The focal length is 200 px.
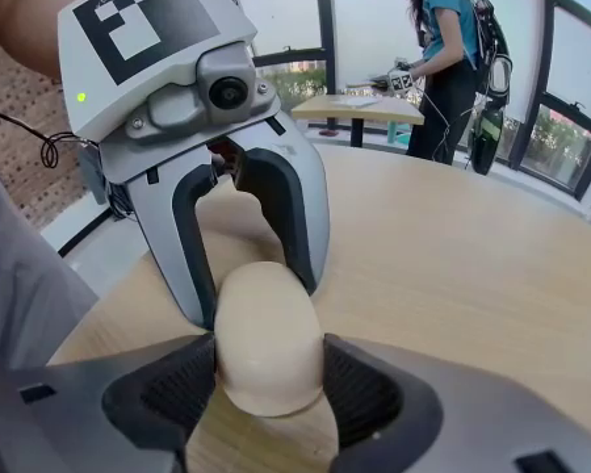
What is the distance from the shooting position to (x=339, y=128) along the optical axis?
180.1 cm

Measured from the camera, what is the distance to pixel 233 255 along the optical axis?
0.175m

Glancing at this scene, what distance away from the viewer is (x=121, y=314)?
12.4 centimetres

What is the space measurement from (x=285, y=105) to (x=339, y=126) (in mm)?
610

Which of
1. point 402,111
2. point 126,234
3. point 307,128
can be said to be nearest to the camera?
point 402,111

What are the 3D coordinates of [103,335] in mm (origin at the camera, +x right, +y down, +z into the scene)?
(-155, 82, 108)

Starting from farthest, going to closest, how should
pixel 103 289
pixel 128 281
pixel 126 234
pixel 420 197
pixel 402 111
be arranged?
pixel 126 234
pixel 103 289
pixel 402 111
pixel 420 197
pixel 128 281

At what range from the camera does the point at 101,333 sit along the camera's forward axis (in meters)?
0.109

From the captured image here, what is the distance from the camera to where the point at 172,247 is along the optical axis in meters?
0.102

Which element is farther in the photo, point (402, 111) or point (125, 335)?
point (402, 111)

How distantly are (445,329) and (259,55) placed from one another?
238.1 cm

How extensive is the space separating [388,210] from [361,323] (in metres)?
0.132

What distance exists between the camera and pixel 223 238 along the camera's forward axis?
0.191 m

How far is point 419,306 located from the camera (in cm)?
13.2

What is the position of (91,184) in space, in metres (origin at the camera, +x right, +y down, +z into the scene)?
(-1.934, -0.517, 1.299)

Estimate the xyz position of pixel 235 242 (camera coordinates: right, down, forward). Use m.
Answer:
(-0.058, 0.006, 0.186)

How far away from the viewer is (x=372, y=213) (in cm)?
20.7

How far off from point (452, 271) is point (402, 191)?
12.0 centimetres

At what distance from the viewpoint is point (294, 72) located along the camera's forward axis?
1593mm

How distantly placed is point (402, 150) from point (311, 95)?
997 mm

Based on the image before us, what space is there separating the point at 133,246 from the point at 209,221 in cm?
169.6

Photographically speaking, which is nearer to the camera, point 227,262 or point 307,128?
point 227,262

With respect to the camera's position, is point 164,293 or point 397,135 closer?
point 164,293
